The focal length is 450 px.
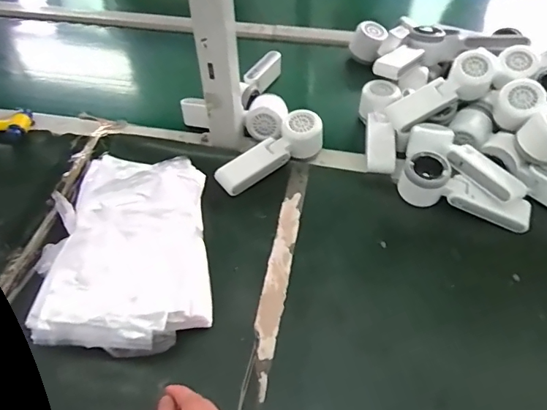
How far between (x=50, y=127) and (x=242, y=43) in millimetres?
384

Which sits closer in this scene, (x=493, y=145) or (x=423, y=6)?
(x=493, y=145)

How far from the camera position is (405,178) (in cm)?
62.1

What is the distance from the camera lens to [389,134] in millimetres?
666

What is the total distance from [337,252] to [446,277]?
13.2cm

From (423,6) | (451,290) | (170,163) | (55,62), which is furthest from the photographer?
(55,62)

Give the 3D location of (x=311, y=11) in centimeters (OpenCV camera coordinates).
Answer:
(10.4, -52.2, 122.3)

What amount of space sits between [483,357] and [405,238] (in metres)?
0.162

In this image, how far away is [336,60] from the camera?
33.22 inches

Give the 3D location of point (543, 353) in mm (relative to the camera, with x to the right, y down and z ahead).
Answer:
(295, 162, 494)

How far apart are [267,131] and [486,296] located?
1.201 feet

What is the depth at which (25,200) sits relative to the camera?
0.623m

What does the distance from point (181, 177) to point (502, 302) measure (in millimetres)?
411

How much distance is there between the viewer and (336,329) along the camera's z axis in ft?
1.687

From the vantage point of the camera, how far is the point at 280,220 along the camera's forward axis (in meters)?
0.594

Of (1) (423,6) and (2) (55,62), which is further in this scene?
(2) (55,62)

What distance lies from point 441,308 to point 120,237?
37.8cm

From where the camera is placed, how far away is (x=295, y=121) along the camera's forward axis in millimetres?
643

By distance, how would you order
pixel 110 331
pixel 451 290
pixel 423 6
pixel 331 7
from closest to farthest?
pixel 110 331 → pixel 451 290 → pixel 331 7 → pixel 423 6

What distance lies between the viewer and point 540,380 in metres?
0.480

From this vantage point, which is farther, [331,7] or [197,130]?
[331,7]

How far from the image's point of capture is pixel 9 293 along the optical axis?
0.537 metres

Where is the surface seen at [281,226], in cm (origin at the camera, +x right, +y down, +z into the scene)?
(1.1, 2.8, 58.8)
